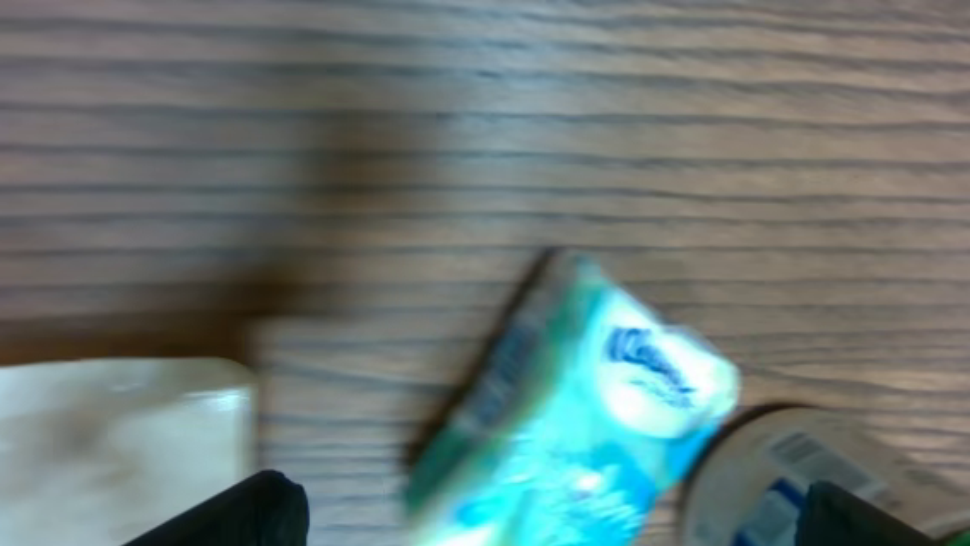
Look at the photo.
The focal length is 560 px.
Operator: Please find the distance between the green packet at pixel 592,409 and the gripper's fingertips. Tell me briefly.
Robot: Close to 1.1 inches.
Operator: Please find the distance between the printed barcode at pixel 803,454 and the gripper's fingertips. Tell me briefly.
Robot: Close to 3.6 inches.
